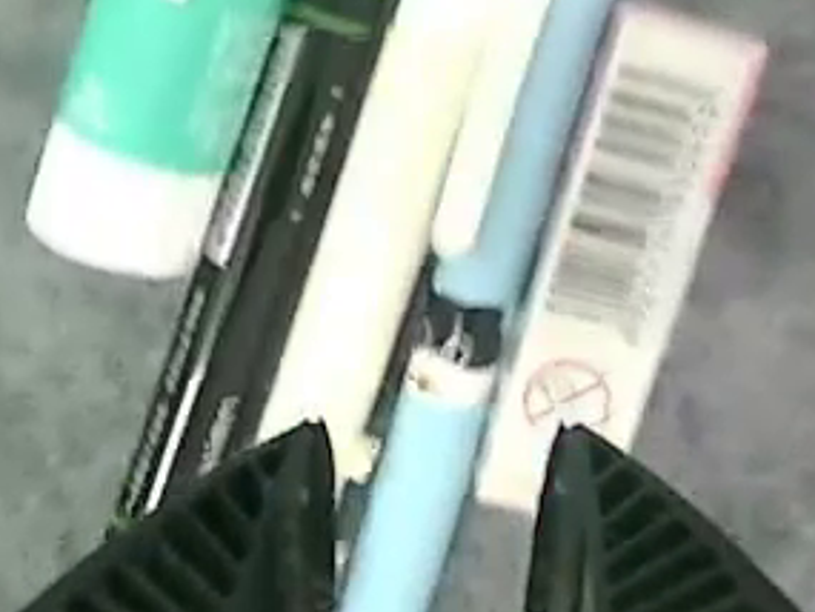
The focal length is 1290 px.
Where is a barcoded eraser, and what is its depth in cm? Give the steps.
Pixel: (676, 87)
Edge pixels: (543, 245), (684, 292)
Size in pixels = sqrt((684 - 543)^2 + (292 - 245)^2) = 149 px
Real size ≈ 1.7 cm
Depth = focal length * real size / size in pixels = 1290 * 1.7 / 149 = 14.7 cm
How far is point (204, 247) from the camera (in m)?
0.152
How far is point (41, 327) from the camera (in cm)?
16.0
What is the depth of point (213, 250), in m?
0.153
